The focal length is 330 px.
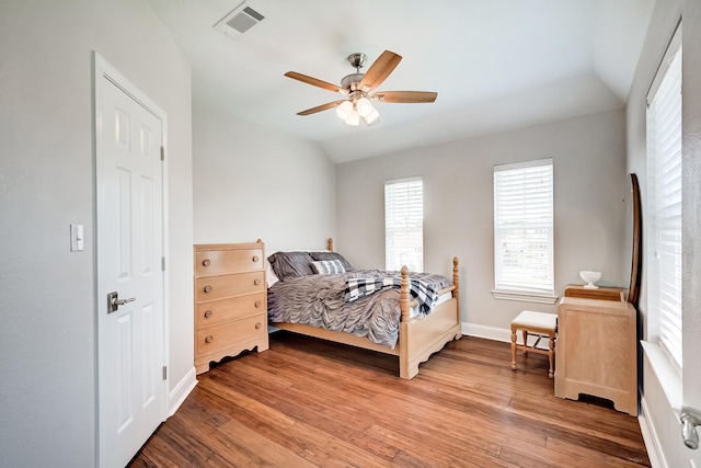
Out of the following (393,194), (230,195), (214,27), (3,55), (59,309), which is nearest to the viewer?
(3,55)

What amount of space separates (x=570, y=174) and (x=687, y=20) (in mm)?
2508

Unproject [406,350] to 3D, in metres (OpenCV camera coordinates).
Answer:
(0.50, 1.02, 2.88)

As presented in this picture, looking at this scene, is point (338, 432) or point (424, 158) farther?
point (424, 158)

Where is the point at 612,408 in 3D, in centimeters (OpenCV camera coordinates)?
(189, 125, 235)

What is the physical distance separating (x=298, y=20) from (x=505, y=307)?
3571mm

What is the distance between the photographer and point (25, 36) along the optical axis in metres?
1.17

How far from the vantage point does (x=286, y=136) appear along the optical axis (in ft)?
15.3

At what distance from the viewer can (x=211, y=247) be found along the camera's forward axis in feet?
10.3

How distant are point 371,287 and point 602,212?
96.4 inches

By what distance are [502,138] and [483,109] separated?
46cm

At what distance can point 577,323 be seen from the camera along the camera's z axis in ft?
7.96

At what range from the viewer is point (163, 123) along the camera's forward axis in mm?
2270

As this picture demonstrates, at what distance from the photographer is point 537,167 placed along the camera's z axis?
3.66 metres

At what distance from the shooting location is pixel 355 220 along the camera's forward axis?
5164 millimetres

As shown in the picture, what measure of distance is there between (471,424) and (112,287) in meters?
2.31

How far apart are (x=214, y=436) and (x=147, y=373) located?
1.90 ft

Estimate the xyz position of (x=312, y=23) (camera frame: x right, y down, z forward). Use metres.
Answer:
(-0.26, -1.44, 2.24)

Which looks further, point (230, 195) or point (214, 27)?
point (230, 195)

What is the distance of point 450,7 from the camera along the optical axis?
208 centimetres

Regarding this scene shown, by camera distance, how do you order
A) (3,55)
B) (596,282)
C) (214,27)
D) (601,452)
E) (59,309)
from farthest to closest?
(596,282)
(214,27)
(601,452)
(59,309)
(3,55)

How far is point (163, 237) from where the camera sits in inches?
88.7

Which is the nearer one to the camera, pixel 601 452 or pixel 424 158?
pixel 601 452
